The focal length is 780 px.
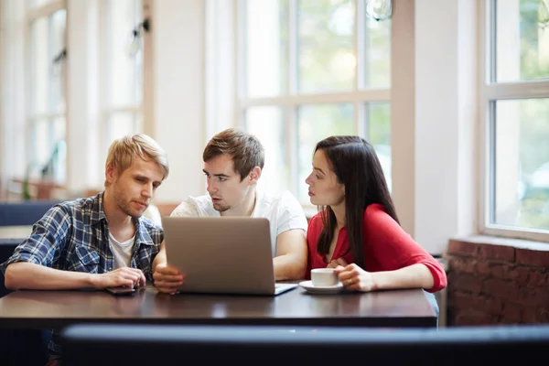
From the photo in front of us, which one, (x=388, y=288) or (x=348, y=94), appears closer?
(x=388, y=288)

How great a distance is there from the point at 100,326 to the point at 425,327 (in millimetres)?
931

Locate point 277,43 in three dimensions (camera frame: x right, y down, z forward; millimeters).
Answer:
(20, -856, 4809)

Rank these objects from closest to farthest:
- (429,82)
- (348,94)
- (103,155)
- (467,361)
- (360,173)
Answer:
(467,361), (360,173), (429,82), (348,94), (103,155)

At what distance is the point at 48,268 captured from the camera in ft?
7.71

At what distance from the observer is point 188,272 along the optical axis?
88.0 inches

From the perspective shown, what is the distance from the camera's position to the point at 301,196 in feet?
15.3

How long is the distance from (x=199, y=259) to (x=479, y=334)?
125 centimetres

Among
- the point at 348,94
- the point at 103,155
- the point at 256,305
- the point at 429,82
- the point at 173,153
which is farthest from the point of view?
the point at 103,155

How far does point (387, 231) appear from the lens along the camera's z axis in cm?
239

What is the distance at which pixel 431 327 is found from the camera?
72.2 inches

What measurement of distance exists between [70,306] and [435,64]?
210cm

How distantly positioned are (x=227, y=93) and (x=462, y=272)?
217 centimetres

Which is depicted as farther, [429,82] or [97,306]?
[429,82]

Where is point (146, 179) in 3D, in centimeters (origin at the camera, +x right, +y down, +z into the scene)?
(-41, -1, 254)

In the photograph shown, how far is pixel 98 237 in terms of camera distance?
2.58 metres

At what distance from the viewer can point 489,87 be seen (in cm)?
352

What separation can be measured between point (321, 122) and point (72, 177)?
10.7ft

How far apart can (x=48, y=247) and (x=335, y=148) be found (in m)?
0.96

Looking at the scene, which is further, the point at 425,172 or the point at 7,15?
the point at 7,15

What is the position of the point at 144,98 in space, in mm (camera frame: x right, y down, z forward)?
(-894, -580, 5375)

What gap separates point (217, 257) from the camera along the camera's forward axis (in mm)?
2186

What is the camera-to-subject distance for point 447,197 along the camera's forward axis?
11.6 feet
